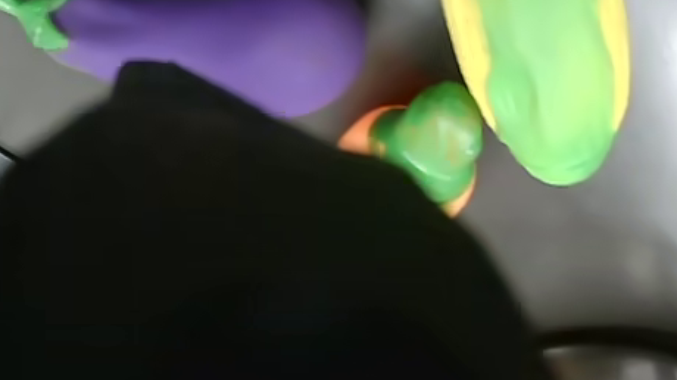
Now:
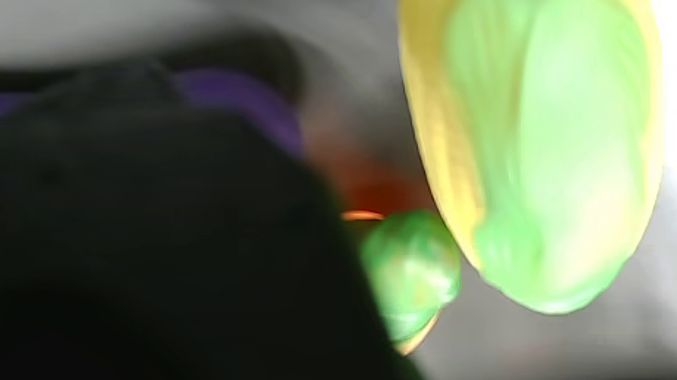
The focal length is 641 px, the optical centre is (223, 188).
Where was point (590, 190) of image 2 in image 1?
[562, 40]
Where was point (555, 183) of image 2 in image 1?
[535, 30]
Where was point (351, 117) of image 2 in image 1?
[403, 23]
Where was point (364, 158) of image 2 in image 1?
[413, 60]
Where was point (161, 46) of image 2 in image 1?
out of view
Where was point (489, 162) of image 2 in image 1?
[488, 16]
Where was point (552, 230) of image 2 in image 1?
[539, 74]
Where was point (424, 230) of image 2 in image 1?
[453, 94]
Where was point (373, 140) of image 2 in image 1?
[420, 45]
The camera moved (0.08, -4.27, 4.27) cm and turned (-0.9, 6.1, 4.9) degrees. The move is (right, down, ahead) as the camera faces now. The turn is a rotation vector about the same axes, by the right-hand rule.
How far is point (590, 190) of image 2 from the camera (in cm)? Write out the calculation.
Same point in image 1: (562, 40)
Lens distortion: too large to triangulate
Estimated depth: about 9.0 cm
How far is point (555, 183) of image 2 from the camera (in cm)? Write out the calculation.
Same point in image 1: (535, 30)
Lens distortion: too large to triangulate
Estimated depth: about 9.1 cm
